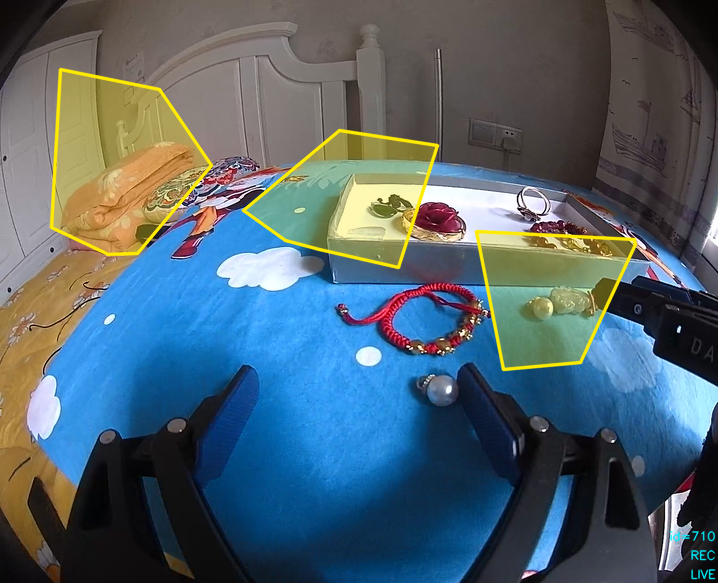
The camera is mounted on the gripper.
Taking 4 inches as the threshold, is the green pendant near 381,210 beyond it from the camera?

yes

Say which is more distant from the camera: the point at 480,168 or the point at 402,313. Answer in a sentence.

Comparing the point at 402,313 and the point at 480,168, the more distant object is the point at 480,168.

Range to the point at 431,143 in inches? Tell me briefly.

The point at 431,143 is at a depth of 29.9 inches.

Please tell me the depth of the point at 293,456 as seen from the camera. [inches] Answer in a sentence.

Relative to the camera, the point at 293,456 sits at a depth of 3.8 inches.

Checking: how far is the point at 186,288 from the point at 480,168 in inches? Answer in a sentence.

The point at 186,288 and the point at 480,168 are 20.8 inches apart.

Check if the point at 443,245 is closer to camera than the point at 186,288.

yes

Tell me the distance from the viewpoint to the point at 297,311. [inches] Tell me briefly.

The point at 297,311 sits 6.5 inches from the camera.

